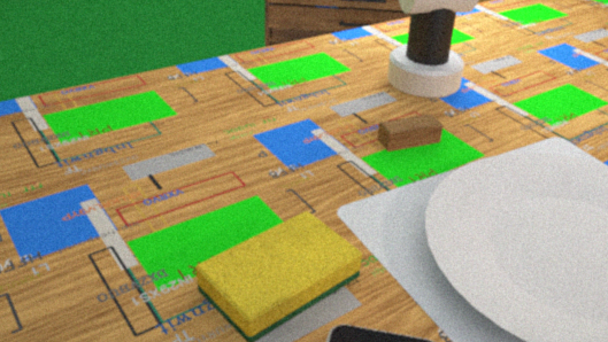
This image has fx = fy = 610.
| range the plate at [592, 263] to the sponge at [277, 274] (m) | 0.253 |
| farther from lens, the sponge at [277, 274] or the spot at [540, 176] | spot at [540, 176] |
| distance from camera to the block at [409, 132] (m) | 0.596 |
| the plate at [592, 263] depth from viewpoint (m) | 0.465 |
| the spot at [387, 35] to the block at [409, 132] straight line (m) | 0.306 |
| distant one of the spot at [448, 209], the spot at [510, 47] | spot at [510, 47] |
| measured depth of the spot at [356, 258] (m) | 0.442 |
